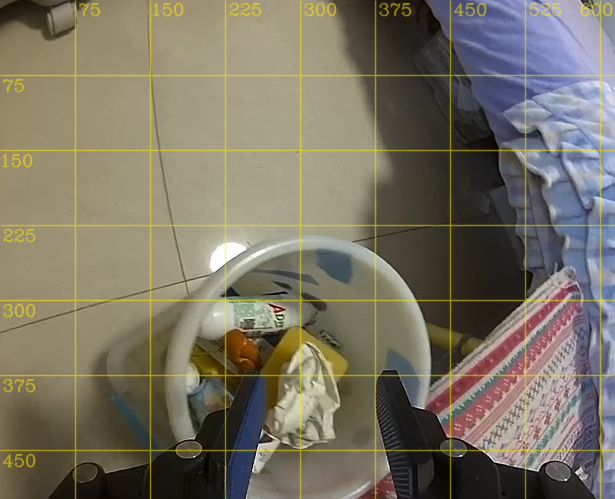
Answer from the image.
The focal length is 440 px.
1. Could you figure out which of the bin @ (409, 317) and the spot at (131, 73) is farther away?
spot at (131, 73)
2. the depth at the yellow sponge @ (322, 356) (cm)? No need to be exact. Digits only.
27
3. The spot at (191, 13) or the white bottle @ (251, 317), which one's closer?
white bottle @ (251, 317)
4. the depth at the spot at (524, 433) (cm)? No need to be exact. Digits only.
29
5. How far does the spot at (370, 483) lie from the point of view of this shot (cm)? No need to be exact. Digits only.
22
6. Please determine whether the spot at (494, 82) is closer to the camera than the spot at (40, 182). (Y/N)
N
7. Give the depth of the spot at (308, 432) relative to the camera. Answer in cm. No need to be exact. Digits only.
25
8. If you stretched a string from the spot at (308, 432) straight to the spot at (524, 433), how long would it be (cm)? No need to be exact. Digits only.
23
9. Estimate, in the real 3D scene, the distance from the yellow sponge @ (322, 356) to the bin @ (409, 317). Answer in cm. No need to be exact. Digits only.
7
